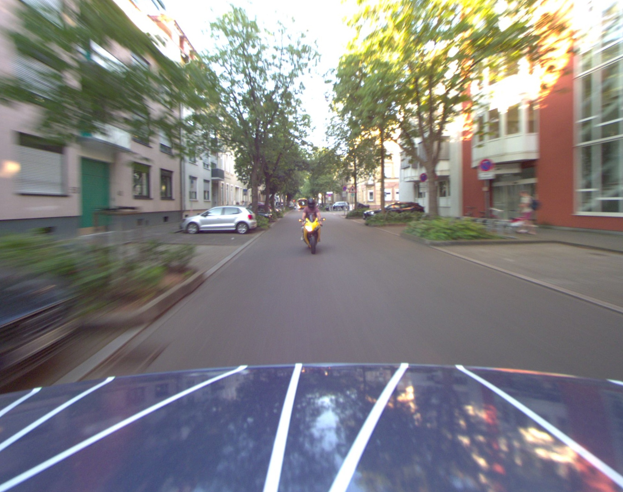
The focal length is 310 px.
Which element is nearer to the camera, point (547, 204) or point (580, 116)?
point (580, 116)

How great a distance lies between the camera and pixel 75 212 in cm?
1151

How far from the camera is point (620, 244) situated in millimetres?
10787

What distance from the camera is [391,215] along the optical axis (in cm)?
2136

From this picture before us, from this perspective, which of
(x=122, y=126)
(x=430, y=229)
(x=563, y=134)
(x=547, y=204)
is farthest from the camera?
(x=547, y=204)

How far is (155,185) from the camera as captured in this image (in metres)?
17.9

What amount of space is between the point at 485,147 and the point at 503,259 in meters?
9.91

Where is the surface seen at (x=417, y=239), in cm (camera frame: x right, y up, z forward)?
(414, 34, 1271)

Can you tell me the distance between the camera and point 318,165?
1196 inches

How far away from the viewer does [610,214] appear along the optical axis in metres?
13.3

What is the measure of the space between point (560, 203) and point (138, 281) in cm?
1659

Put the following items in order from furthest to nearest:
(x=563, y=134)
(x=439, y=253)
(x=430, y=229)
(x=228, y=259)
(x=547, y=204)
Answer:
(x=547, y=204)
(x=563, y=134)
(x=430, y=229)
(x=439, y=253)
(x=228, y=259)

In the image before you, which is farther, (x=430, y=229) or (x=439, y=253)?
(x=430, y=229)

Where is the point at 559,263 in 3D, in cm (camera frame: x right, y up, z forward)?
(659, -39, 881)

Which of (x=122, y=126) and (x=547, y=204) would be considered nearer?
(x=122, y=126)

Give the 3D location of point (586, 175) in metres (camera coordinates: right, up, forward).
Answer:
(12.80, 3.39, 14.97)

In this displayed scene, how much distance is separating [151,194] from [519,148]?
64.4ft

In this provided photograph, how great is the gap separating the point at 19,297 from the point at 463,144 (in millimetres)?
24017

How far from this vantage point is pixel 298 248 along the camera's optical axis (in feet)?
38.5

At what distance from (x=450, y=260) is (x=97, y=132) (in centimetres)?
923

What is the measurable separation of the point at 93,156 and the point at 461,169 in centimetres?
2185

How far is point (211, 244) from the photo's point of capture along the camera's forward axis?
12.4 metres

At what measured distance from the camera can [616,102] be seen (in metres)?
11.5
